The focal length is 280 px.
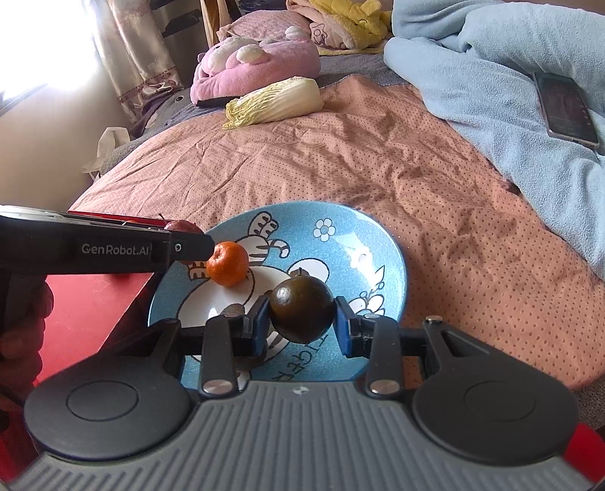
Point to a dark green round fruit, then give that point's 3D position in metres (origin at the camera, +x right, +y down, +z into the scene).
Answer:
[301,308], at (0.000, 0.032, 0.124)

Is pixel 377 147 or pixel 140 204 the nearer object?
pixel 377 147

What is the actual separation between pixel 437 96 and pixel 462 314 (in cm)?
33.7

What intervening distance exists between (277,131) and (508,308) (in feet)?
1.36

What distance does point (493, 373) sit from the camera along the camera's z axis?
0.05m

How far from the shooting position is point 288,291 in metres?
0.13

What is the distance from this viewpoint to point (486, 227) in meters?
0.22

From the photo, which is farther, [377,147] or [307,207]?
[377,147]

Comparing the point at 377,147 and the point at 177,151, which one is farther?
the point at 177,151

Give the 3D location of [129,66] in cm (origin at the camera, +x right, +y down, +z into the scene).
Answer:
(-102.8, -101.4, 122.2)

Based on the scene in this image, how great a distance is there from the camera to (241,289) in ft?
0.79

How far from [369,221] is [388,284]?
0.06m

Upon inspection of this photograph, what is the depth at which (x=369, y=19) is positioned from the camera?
900 millimetres

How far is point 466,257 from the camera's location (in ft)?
0.67

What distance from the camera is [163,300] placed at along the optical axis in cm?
21.7

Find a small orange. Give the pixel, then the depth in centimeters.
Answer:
[227,263], 23.0 centimeters

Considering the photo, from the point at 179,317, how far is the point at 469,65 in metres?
0.48

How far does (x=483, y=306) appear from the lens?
171 millimetres

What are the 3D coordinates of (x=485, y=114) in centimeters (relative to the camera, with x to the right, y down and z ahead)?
(24.0, -15.9, 28.5)

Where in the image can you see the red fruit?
(182,225)
